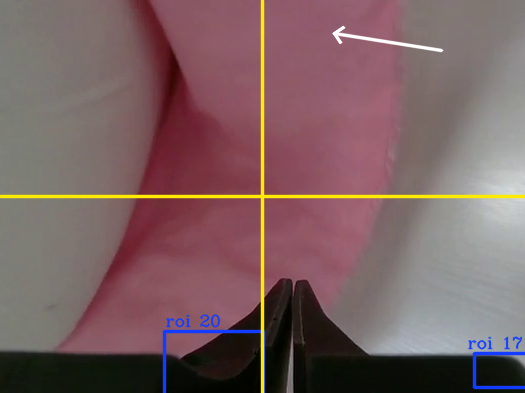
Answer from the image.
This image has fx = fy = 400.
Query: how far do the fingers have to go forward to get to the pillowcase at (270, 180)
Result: That'd be 6.6 inches.
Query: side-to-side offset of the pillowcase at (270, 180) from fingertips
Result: Around 1.1 inches to the left.
